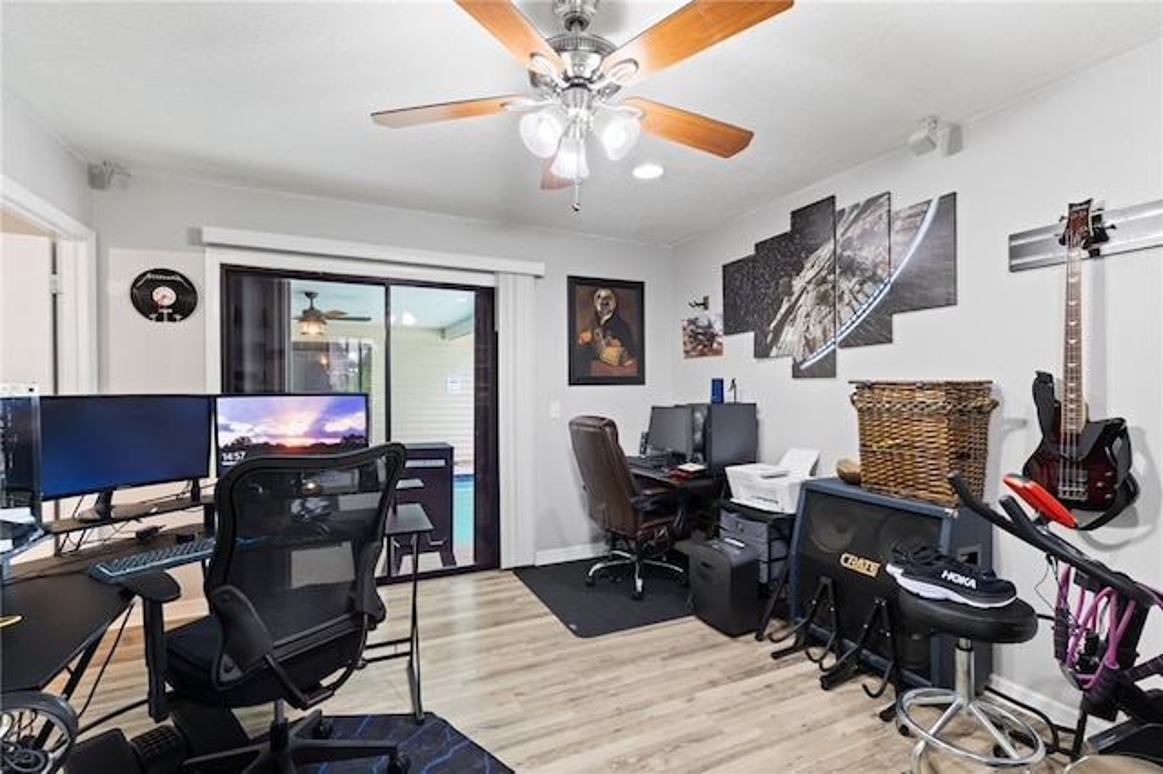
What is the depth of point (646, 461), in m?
3.852
